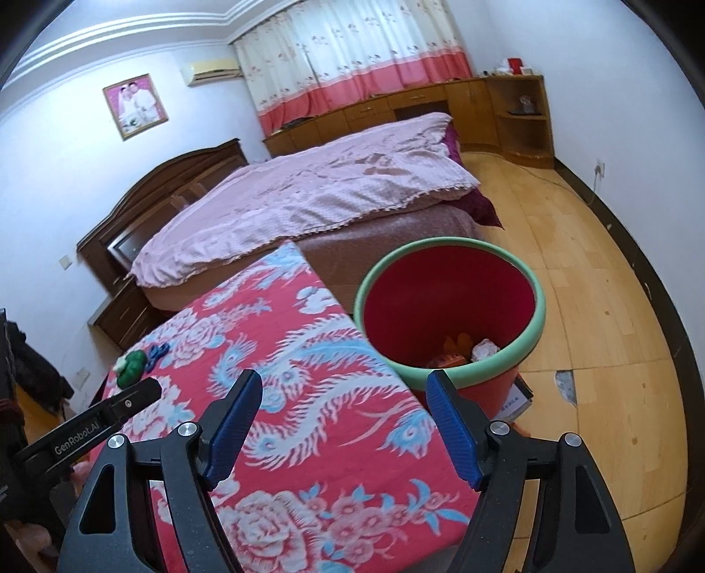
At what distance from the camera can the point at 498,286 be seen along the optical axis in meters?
0.36

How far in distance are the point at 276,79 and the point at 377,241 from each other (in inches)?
129.49

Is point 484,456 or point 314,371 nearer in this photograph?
point 484,456

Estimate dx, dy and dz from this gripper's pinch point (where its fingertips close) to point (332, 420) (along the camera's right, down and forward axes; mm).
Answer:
(-13, 67, 94)

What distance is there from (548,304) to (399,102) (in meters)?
2.53

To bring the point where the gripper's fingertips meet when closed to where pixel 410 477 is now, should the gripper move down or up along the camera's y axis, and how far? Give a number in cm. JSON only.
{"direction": "down", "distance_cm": 8.9}

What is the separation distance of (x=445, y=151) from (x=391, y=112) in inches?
81.91

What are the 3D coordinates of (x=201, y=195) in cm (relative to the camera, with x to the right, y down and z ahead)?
(-131.3, -96.7, 208.3)

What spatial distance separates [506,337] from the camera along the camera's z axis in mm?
393

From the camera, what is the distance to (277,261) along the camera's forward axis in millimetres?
507

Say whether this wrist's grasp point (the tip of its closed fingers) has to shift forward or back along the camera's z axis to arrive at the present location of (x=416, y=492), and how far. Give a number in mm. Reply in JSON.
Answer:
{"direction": "forward", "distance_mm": 24}

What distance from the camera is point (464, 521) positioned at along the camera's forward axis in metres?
0.12

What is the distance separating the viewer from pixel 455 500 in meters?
0.14

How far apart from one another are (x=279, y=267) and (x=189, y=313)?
0.721 ft

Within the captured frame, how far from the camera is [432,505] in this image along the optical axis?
140 mm

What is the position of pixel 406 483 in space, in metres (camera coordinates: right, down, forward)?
(0.042, 0.129, 0.160)

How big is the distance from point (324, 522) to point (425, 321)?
0.36m

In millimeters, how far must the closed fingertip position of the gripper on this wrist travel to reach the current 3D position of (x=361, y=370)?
127

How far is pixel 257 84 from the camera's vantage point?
8.351 feet

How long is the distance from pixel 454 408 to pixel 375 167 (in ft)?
2.85

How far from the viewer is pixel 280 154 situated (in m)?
3.03

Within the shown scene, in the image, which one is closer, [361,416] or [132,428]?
[361,416]

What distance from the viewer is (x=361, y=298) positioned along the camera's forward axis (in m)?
0.36

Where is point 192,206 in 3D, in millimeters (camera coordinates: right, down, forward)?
(-1232, -758, 1834)

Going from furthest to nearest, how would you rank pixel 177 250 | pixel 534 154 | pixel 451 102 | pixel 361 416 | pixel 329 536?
1. pixel 451 102
2. pixel 534 154
3. pixel 177 250
4. pixel 361 416
5. pixel 329 536

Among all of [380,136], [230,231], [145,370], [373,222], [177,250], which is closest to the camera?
[145,370]

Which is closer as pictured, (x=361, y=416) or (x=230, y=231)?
(x=361, y=416)
